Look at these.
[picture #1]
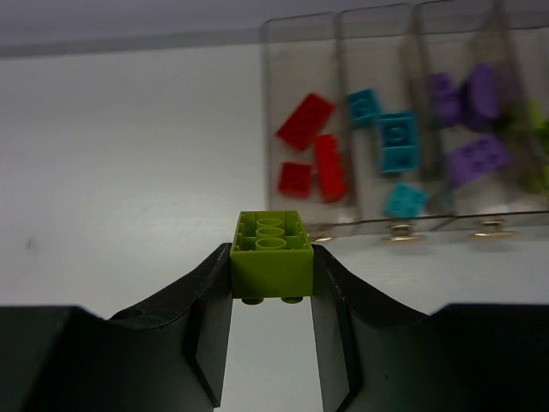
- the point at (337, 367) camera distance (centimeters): 8.0
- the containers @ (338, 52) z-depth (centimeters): 39.2
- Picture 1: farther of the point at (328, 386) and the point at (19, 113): point at (19, 113)
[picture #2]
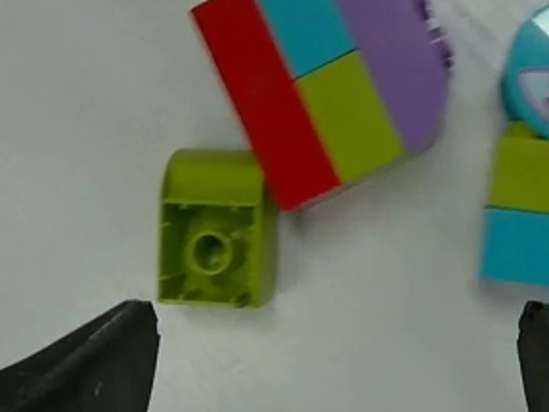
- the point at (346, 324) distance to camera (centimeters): 23.5
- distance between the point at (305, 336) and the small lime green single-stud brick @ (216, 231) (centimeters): 4.4
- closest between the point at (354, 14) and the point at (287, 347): point at (354, 14)
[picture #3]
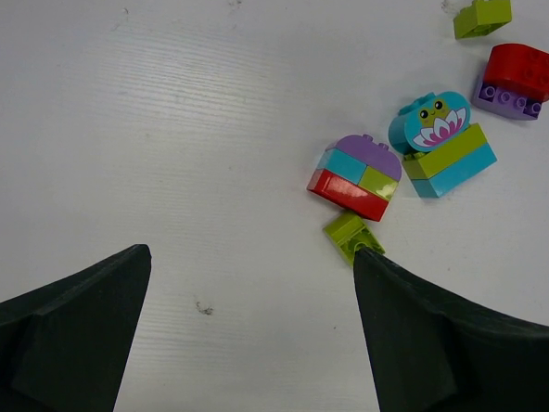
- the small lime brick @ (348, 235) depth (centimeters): 31.4
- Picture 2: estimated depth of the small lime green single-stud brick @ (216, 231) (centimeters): 22.7
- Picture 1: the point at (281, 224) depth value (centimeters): 16.1
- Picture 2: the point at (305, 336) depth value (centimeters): 23.8
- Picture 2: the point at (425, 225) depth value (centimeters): 22.9
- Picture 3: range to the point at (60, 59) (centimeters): 29.5
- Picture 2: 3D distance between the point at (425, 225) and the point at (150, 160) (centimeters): 9.1
